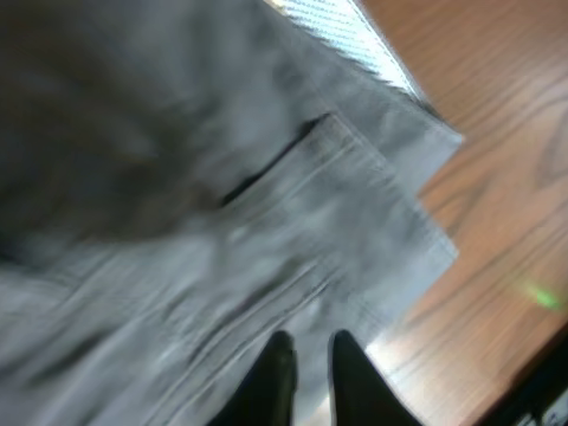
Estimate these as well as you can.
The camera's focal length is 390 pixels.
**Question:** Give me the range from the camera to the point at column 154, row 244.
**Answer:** 16.7 centimeters

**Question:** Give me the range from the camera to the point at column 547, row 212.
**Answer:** 25.5 centimeters

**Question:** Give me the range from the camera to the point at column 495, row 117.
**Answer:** 20.6 centimeters

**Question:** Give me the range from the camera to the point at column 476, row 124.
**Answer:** 20.1 centimeters

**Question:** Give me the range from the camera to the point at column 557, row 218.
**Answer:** 26.3 centimeters

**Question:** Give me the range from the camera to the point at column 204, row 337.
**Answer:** 19.1 centimeters

